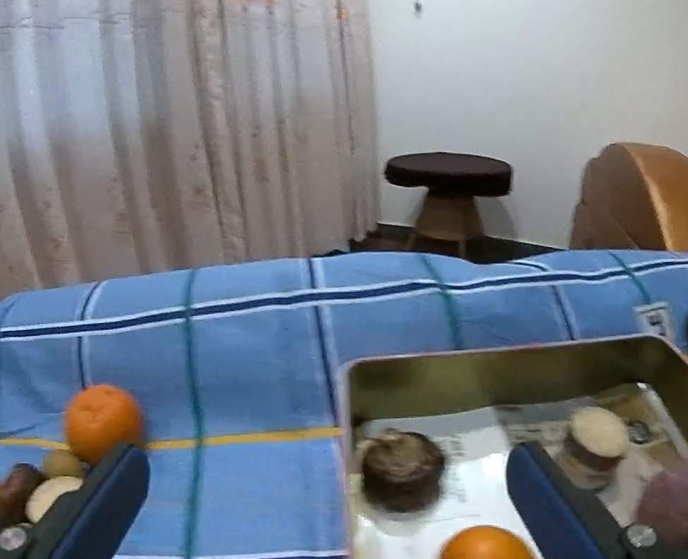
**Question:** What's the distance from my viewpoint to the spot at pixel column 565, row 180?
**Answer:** Somewhere near 2144 mm.

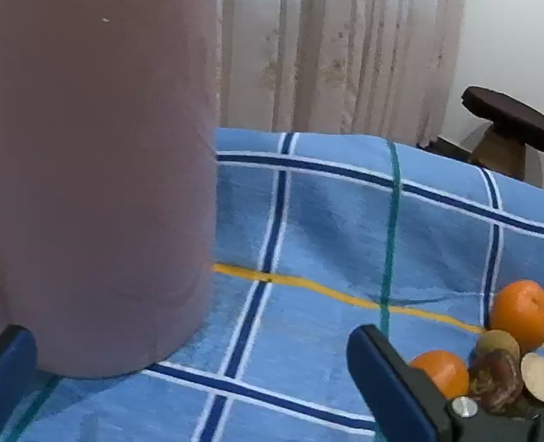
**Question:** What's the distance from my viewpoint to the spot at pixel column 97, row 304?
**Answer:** Somewhere near 130 mm.

